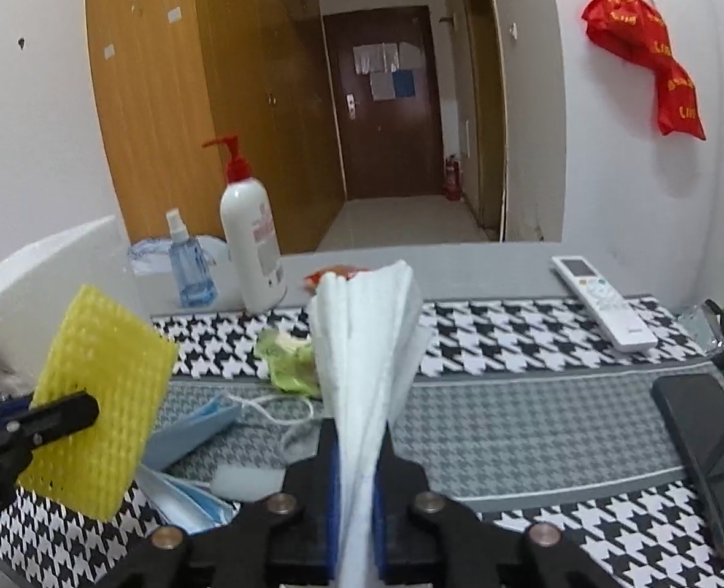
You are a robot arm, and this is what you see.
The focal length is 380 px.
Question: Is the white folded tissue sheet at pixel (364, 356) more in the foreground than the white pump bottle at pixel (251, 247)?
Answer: Yes.

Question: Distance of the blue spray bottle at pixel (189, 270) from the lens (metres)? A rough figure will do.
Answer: 0.44 metres from the camera.

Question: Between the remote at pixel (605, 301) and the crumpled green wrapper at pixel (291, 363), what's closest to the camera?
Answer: The crumpled green wrapper is the nearer one.

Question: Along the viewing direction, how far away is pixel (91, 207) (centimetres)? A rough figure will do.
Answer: Roughly 128 centimetres.

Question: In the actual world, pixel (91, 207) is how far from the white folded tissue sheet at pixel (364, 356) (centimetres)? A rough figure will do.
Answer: ~169 centimetres

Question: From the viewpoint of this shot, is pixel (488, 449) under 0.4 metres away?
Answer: Yes.

